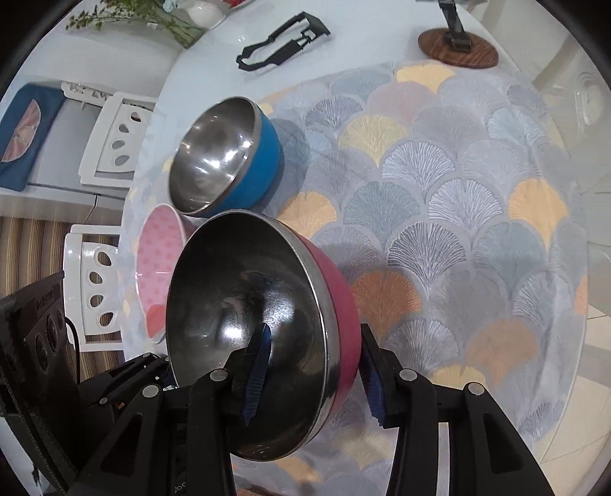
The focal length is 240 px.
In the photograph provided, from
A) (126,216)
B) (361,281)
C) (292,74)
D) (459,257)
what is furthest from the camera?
(126,216)

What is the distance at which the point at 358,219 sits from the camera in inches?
7.19

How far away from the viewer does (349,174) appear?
0.19m

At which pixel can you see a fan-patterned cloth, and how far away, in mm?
(458, 191), 145 mm

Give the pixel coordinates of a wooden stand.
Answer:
[458,48]

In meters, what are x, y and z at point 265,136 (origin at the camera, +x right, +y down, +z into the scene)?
(-0.033, -0.105, 0.168)

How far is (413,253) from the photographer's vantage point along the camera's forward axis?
162mm

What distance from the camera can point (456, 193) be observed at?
0.15 meters

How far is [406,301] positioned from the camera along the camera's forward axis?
0.16m

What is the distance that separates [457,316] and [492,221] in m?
0.07

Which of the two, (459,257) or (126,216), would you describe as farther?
(126,216)

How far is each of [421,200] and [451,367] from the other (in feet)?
0.42

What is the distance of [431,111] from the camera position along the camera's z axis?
152 millimetres

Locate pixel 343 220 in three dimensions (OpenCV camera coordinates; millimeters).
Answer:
(30, -38, 189)

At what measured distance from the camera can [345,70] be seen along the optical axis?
19.0 cm

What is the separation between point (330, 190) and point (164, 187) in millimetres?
326

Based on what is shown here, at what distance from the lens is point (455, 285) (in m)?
0.15

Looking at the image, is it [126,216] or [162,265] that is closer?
[162,265]

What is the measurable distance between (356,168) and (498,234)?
127mm
